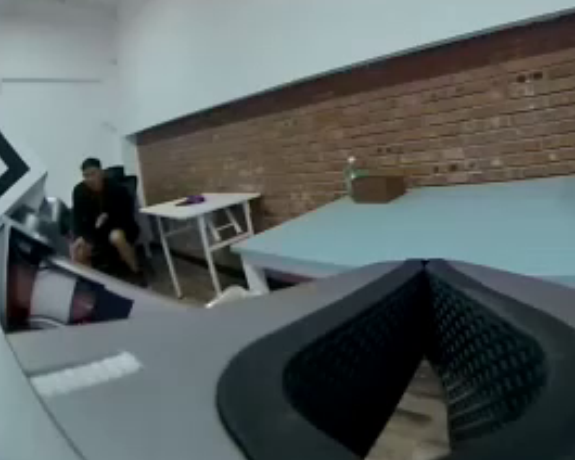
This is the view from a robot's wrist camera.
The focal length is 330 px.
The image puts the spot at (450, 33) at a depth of 1.0 m.
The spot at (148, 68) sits 3.3 m from the camera.
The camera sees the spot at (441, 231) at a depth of 0.9 m.
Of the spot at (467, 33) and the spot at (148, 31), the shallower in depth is the spot at (467, 33).
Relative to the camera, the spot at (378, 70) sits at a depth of 1.4 m.
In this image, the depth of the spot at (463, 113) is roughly 1.2 m.
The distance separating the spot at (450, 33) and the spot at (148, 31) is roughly 3.3 m.
